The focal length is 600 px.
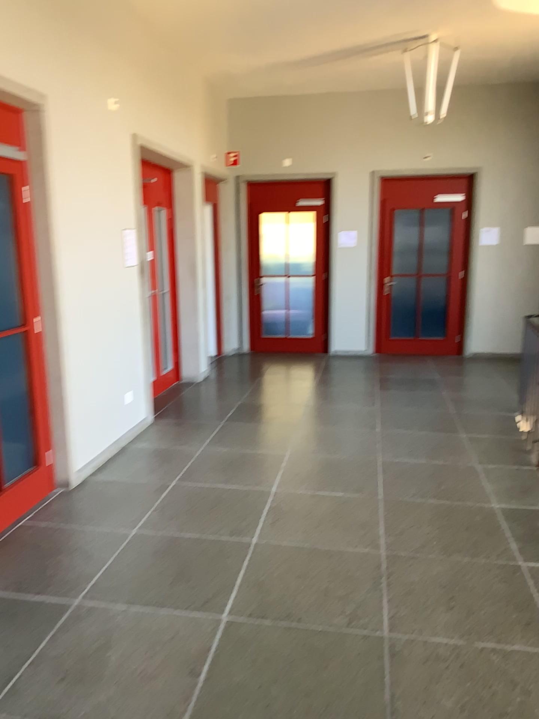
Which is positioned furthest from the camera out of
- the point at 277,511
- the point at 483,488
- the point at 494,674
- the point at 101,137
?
the point at 101,137

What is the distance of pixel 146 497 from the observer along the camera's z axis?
3.75 meters

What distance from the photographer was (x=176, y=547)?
315 cm

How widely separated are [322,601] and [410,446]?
84.0 inches

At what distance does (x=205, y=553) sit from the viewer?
3.09m

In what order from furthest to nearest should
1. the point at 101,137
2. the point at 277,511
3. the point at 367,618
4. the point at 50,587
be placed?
1. the point at 101,137
2. the point at 277,511
3. the point at 50,587
4. the point at 367,618

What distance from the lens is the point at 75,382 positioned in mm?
3943

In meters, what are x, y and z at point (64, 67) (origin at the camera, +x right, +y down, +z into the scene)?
(-1.29, -1.80, 3.78)

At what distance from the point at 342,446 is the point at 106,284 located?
2184mm

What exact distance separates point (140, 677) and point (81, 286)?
2612 mm

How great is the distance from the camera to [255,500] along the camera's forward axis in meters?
3.71

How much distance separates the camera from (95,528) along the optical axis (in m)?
3.36

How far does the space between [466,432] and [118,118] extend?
12.2 feet

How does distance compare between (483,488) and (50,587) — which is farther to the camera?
(483,488)

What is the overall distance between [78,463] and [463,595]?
257 centimetres

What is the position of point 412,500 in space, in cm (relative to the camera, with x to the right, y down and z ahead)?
(89, 92, 369)

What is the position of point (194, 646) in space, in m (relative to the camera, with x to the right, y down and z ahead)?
(-0.30, 1.18, 2.39)

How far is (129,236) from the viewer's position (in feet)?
16.1

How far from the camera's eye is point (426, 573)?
2910 millimetres

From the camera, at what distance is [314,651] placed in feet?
7.73

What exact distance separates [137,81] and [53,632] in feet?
13.8

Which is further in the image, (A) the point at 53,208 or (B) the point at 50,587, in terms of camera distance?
(A) the point at 53,208
